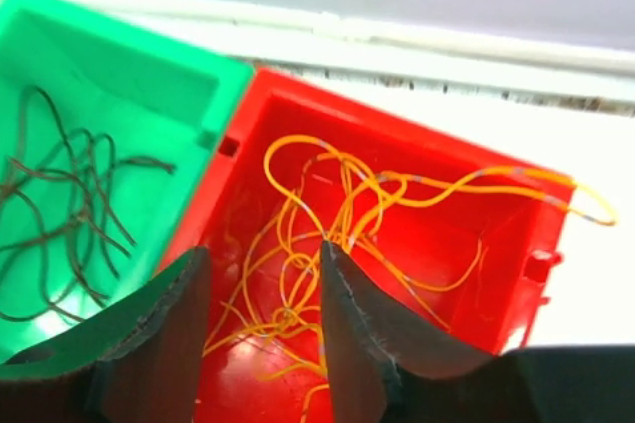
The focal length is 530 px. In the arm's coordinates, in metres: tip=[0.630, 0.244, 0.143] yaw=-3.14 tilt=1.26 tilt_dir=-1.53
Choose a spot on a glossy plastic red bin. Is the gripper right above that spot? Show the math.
Glossy plastic red bin: pixel (245, 417)
Going straight down, the gripper lands at: (295, 311)
Error right in the image ≈ -0.023 m
Error up in the image ≈ -0.044 m
Image right, in the arm's axes = (cos(yaw), sin(yaw)) = (cos(-3.14), sin(-3.14)) = (-1.000, -0.002)
Image up, in the arm's axes = (-sin(yaw), cos(yaw)) = (0.002, -1.000)
Move = error right × image right + error up × image up = -0.023 × (-1.000, -0.002) + (-0.044) × (0.002, -1.000) = (0.023, 0.044) m
Target = tip + move = (0.630, 0.244) + (0.023, 0.044) = (0.653, 0.288) m
Length of the move = √(0.023² + 0.044²) = 0.050 m
Lined up (within 0.02 m)? 0.050 ≥ 0.02, so no
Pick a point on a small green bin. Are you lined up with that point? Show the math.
Small green bin: pixel (124, 81)
Going straight down, the gripper lands at: (295, 311)
Error right in the image ≈ -0.078 m
Error up in the image ≈ 0.106 m
Image right, in the arm's axes = (cos(yaw), sin(yaw)) = (cos(-3.14), sin(-3.14)) = (-1.000, -0.002)
Image up, in the arm's axes = (-sin(yaw), cos(yaw)) = (0.002, -1.000)
Move = error right × image right + error up × image up = -0.078 × (-1.000, -0.002) + 0.106 × (0.002, -1.000) = (0.078, -0.106) m
Target = tip + move = (0.630, 0.244) + (0.078, -0.106) = (0.708, 0.138) m
Length of the move = √(0.078² + (-0.106)²) = 0.132 m
Lined up (within 0.02 m)? 0.132 ≥ 0.02, so no
